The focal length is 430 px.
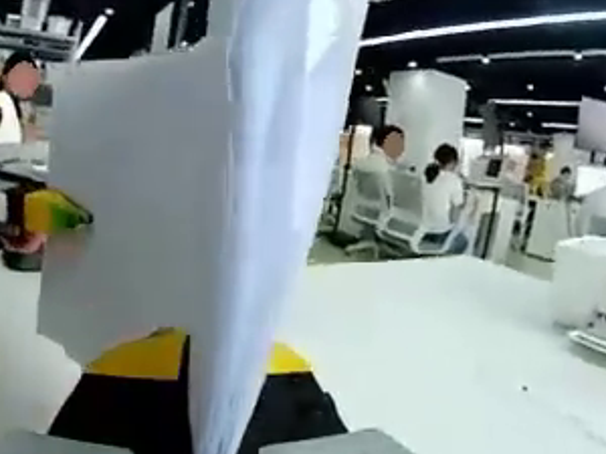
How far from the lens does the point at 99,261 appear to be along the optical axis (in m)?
0.247

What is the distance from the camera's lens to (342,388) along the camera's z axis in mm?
422

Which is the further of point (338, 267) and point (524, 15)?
point (524, 15)

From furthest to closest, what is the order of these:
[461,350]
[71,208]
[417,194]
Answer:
1. [417,194]
2. [461,350]
3. [71,208]

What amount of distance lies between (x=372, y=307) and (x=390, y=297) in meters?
0.079

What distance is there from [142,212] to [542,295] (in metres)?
0.898

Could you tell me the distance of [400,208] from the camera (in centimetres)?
327.2

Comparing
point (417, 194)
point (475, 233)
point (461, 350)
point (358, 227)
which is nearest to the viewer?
point (461, 350)

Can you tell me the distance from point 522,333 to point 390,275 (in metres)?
0.325

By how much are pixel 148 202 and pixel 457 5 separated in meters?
4.666

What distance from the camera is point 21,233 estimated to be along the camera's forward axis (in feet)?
0.946

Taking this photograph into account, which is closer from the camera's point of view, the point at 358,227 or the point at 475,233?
the point at 475,233

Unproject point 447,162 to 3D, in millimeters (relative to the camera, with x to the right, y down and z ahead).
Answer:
(1115, -438, 3099)

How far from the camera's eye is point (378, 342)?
0.551 m

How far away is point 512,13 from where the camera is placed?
3.781 meters

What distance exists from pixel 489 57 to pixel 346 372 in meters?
5.906

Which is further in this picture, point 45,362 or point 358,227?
point 358,227

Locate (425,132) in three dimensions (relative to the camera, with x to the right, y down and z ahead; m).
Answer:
(1.954, -1.381, 6.379)

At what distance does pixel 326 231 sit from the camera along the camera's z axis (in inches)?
184.59

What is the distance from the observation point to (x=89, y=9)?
0.839m

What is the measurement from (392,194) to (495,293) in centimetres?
256.3

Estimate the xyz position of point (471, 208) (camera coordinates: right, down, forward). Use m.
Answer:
(1.418, -0.091, 3.373)

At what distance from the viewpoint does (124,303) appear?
238 mm
